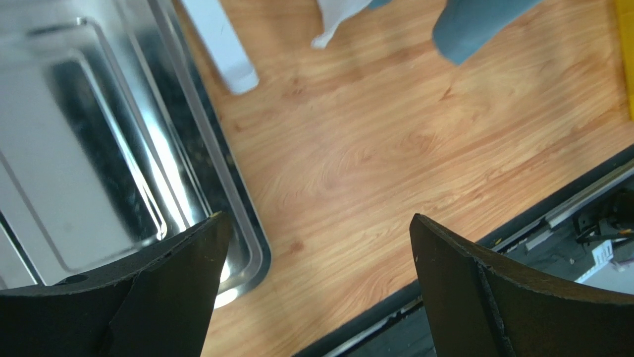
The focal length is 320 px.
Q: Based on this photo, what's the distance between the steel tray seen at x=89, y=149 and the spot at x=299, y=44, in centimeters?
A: Approximately 22 centimeters.
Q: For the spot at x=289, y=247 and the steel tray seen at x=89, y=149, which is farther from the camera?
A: It would be the spot at x=289, y=247.
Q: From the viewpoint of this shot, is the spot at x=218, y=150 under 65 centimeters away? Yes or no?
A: Yes
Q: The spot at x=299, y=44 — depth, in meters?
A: Estimated at 0.33 meters.
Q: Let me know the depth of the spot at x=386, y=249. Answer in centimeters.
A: It's 39 centimeters away.
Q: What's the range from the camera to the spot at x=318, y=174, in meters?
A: About 0.36 meters.
